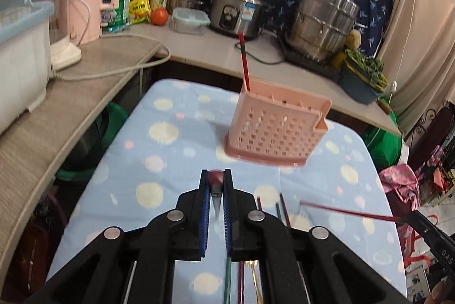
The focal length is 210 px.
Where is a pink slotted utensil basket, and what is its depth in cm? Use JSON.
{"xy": [277, 126], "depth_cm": 34.7}
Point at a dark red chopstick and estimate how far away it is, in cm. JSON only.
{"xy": [242, 38], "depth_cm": 30.9}
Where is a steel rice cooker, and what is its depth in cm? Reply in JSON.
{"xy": [238, 5], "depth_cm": 73.7}
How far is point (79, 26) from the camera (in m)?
0.447
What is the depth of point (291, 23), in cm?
77.0
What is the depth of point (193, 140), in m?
0.415
